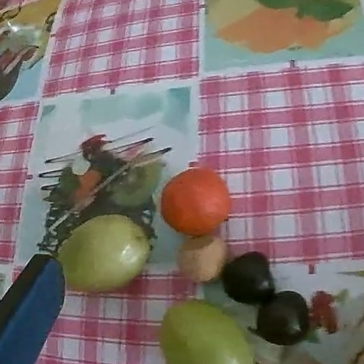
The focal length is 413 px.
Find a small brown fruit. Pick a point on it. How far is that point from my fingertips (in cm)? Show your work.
Where the fingertips would meet: pixel (219, 260), depth: about 12.9 cm
Small brown fruit: pixel (202, 256), depth: about 19.7 cm
Ahead = object depth - fingertip depth = 19.7 - 12.9 = 6.8 cm
Right of the fingertips: about -0.7 cm
Down from the fingertips: about 1.7 cm
Straight-line distance = sqrt(ahead^2 + right^2 + down^2) = sqrt(6.8^2 + (-0.7)^2 + 1.7^2) = 7.0 cm
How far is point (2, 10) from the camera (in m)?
0.359
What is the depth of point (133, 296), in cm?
21.6
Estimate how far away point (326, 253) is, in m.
0.206
